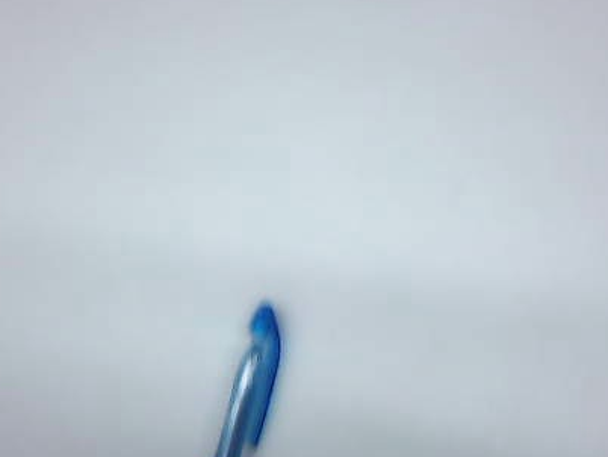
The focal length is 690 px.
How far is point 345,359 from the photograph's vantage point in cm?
26.0

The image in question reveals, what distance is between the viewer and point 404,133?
0.915 feet

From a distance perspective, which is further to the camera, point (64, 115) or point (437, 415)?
point (64, 115)

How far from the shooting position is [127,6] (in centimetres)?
30.2

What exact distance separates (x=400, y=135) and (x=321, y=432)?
121 mm

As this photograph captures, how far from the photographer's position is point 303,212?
0.901ft

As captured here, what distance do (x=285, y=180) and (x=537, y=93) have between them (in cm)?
10.7

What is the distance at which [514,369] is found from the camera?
0.833 ft

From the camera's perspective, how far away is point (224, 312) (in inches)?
10.53

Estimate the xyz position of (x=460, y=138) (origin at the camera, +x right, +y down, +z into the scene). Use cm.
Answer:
(6.3, -3.6, 27.6)

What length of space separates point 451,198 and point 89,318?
150 mm

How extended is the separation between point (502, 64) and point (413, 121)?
0.142ft

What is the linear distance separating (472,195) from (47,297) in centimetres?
17.2

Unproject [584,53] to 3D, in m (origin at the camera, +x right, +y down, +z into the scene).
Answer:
(0.113, -0.070, 0.280)

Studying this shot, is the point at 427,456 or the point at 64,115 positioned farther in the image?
the point at 64,115

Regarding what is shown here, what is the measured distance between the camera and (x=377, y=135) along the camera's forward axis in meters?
0.280

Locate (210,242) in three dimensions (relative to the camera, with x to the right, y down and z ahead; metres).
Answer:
(-0.037, 0.006, 0.274)

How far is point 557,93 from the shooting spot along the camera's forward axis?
0.278 metres

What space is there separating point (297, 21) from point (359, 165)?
0.067 meters

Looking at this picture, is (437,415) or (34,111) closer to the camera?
(437,415)

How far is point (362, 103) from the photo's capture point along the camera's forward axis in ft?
0.929
